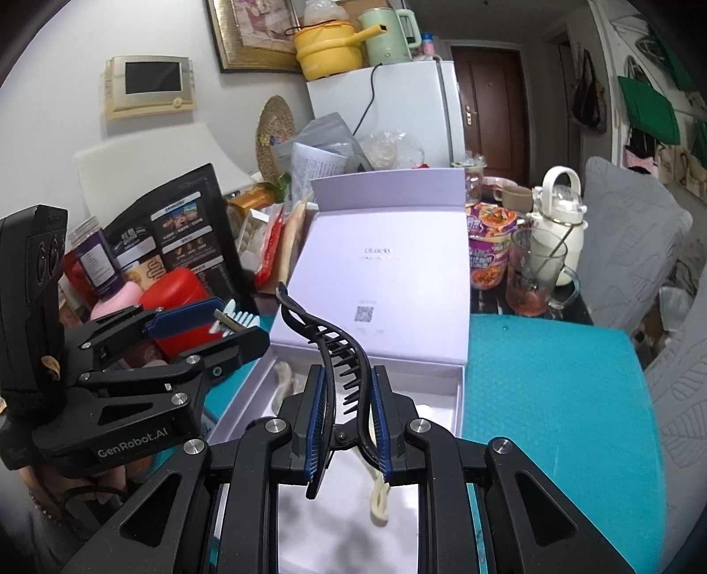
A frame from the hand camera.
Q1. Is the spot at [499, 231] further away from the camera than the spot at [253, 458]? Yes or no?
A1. yes

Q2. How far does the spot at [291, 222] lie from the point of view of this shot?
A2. Approximately 39.8 cm.

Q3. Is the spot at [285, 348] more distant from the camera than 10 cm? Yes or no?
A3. yes

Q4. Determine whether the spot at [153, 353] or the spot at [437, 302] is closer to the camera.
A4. The spot at [437, 302] is nearer the lens.

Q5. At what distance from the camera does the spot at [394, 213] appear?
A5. Maybe 36.2 cm.

